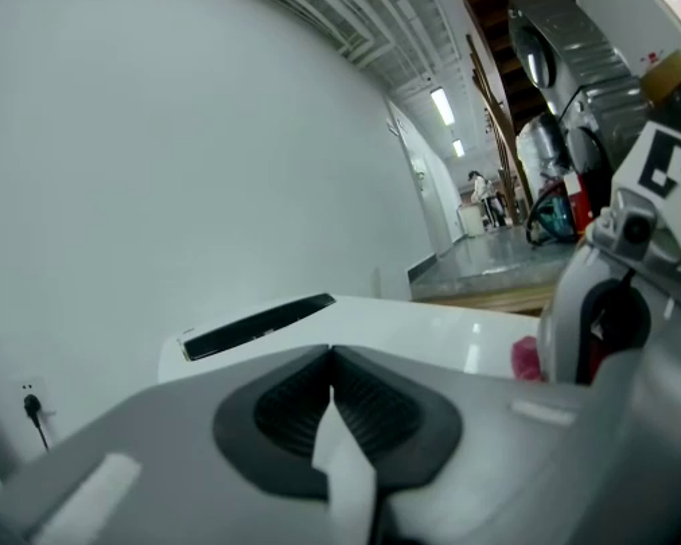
Q1. How long would a straight line from the spot at x=469, y=213 to the spot at x=164, y=140 be in centimetres? Digits only.
A1. 444.9

Q2. What's the spatial distance between the spot at x=424, y=179 and the spot at x=202, y=139 in centimetres? Digits only.
A2. 247.7

Q3. Now find how far the spot at x=230, y=272 is from the spot at x=385, y=380. Use centimetres. Digits only.
A3. 55.0

Q4. How far does the spot at x=469, y=213 lie from the point of view of this shot in centimetres? Digits only.
A4. 354.1

Q5. From where this photo was taken, how far away is the spot at x=202, y=139 in centimetres? Digits only.
A5. 46.4

Q6. Along the viewing direction, how far away is the spot at x=164, y=140 in centimetres? Digits only.
A6. 37.6

Q7. how far away is the spot at x=385, y=380 from the camera in this shot
Use centimetres. Digits only.
A7. 7.2

